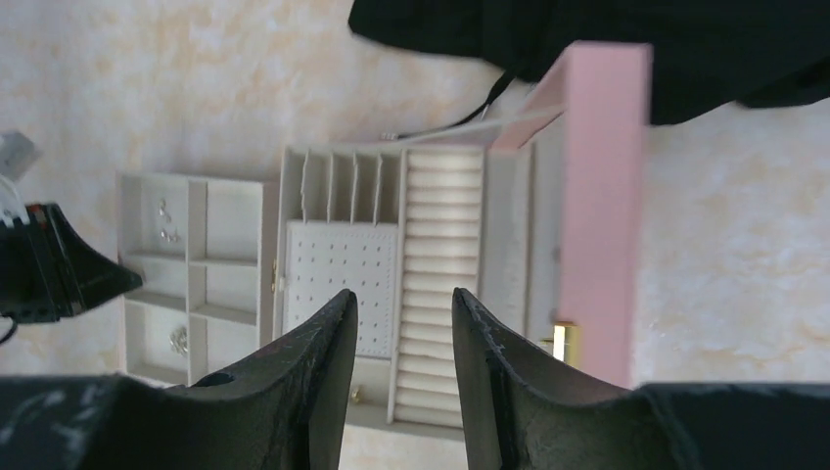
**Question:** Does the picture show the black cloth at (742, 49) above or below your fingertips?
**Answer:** above

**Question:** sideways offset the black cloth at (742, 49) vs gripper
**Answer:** 0.235m to the right

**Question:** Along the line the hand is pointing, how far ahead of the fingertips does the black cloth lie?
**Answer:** approx. 0.211m

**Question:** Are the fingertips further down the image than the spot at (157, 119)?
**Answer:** yes

